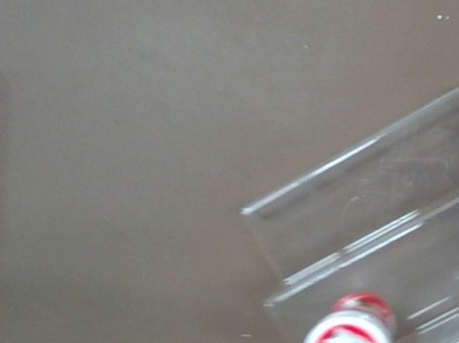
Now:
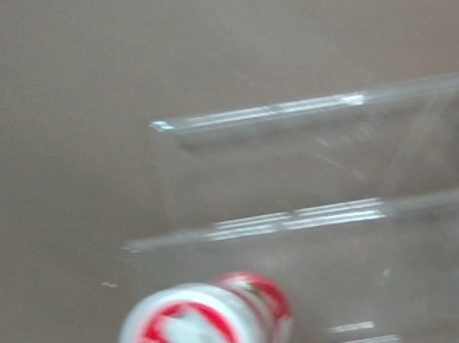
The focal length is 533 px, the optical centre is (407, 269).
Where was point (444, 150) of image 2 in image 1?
[454, 153]
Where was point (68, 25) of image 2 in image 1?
[153, 162]
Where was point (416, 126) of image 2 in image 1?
[428, 142]
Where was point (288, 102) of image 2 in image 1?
[328, 159]
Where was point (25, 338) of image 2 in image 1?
out of view
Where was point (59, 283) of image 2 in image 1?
out of view
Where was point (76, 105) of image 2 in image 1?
[179, 217]
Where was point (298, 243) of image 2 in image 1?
[371, 259]
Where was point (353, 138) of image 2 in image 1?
[384, 168]
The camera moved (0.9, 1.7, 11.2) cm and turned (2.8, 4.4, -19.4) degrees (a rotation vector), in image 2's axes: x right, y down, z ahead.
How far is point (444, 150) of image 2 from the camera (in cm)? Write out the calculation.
In image 1: (454, 153)
Lens distortion: small
With the camera's turn undone = (454, 153) rotated by (-2.8, -4.4, 19.4) degrees = (444, 195)
Disparity in y = 195 - 150 = 45 px
Pixels from centre = 195 - 269 = -74 px
Depth = (focal length * move down - pixels from centre * move ahead) / disparity = (533 * 1.7 - (-74) * 11.2) / 45 = (906.1 - (-828.8)) / 45 = 1734.9 / 45 = 38.6 cm
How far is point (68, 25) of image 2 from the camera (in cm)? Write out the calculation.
In image 1: (153, 162)
Lens distortion: too large to triangulate
Depth by eye ≈ 37.6 cm
